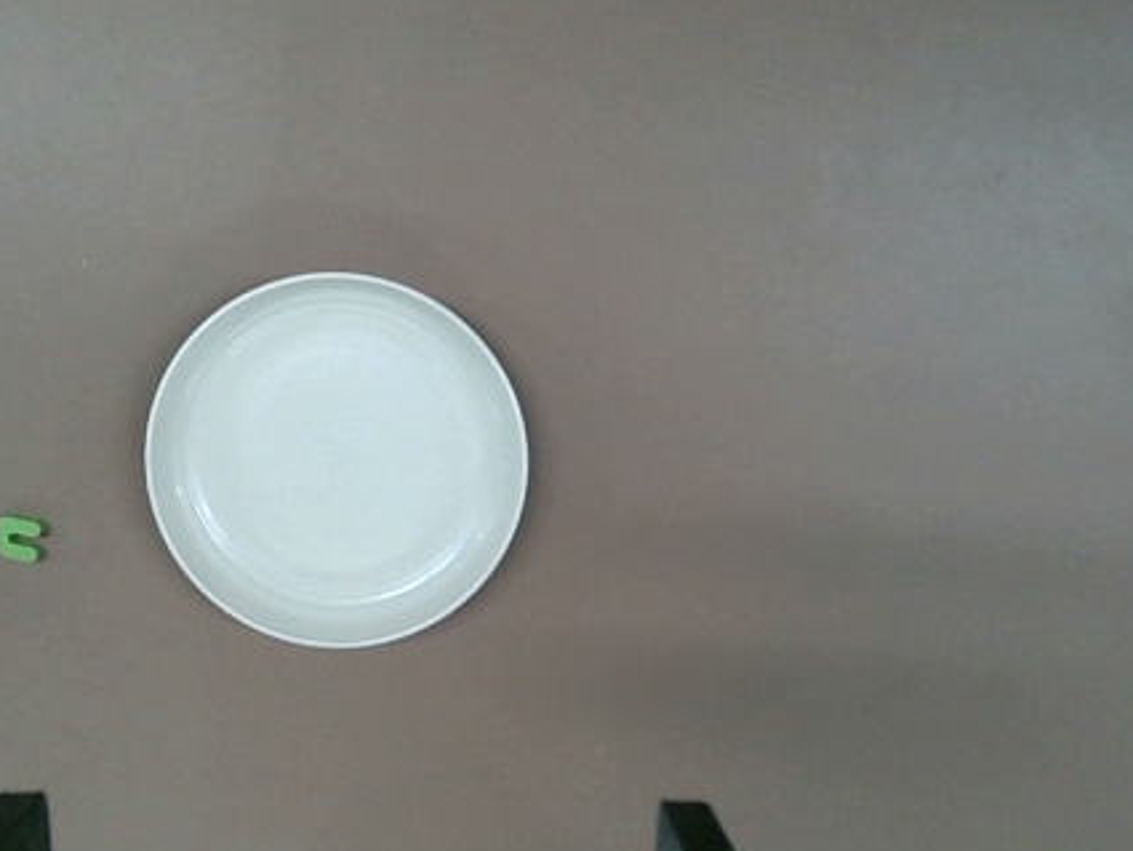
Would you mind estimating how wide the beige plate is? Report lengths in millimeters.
200 mm
